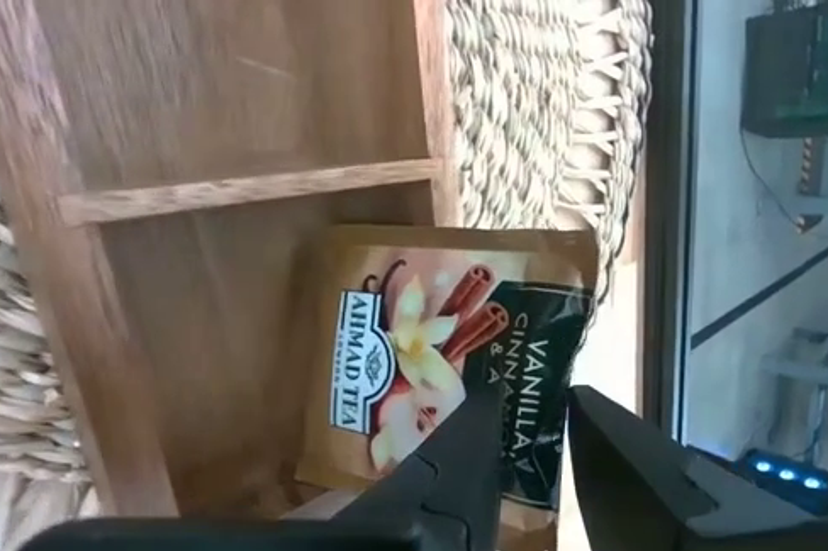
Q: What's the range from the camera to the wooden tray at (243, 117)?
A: 13.1 cm.
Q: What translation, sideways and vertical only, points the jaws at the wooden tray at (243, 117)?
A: 6.7 cm to the left and 5.2 cm up.
